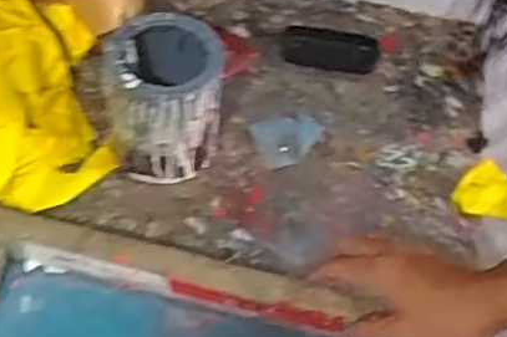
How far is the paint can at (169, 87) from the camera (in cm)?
75.4
